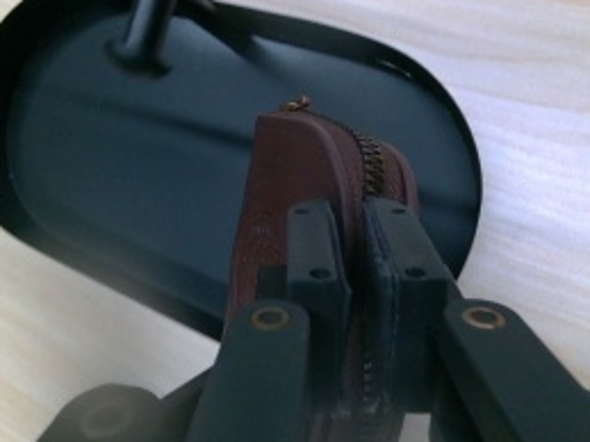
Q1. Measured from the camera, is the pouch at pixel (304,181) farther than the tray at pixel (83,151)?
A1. No

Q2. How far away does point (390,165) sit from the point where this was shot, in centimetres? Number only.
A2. 14.1

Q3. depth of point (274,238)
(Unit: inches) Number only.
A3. 5.9

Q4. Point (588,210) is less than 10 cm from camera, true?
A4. No

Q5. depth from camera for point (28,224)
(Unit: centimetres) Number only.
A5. 30.0

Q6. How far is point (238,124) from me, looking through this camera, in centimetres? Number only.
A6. 26.1

